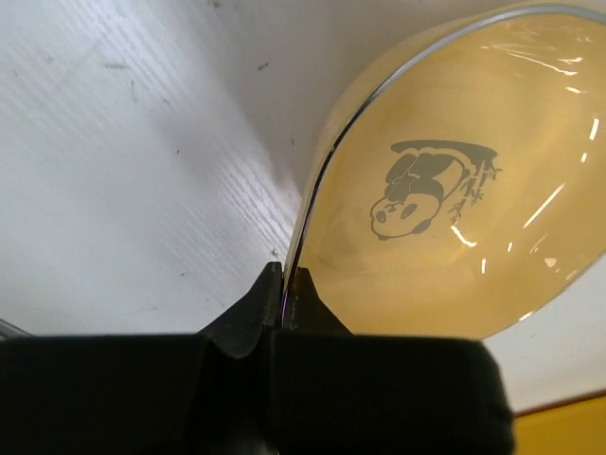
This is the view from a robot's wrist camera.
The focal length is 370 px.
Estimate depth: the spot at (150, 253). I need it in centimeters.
approximately 18cm
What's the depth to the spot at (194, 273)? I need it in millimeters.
approximately 193mm
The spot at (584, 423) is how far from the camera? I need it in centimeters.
approximately 31cm
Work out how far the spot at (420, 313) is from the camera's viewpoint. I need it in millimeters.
approximately 198mm
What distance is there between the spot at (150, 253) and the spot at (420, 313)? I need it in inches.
approximately 6in
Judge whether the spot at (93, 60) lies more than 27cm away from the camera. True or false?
false
